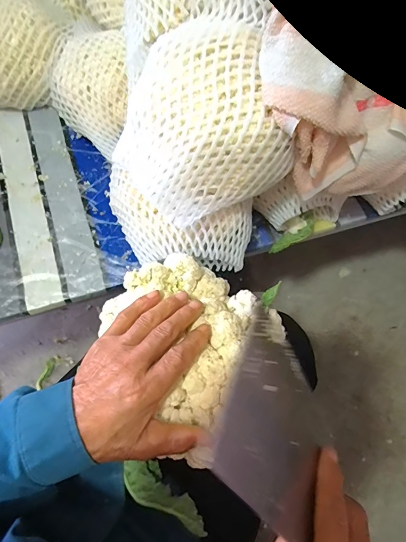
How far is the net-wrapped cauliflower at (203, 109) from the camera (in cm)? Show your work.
Opposite edges: (199, 16), (199, 219)
Actual size ~ 21.4 cm
Size in the image = 219 - 16 = 203 px
Focal length ~ 340 px
Distance from the camera = focal length * actual size / size in the image = 340 * 21.4 / 203 = 35.8 cm
